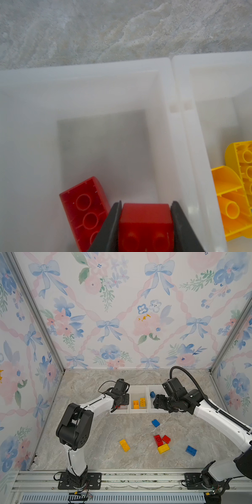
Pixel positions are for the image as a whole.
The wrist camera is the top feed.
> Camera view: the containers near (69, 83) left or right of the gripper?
left
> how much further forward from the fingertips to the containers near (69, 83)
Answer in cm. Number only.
3.4
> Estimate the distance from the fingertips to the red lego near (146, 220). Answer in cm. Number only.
1.7
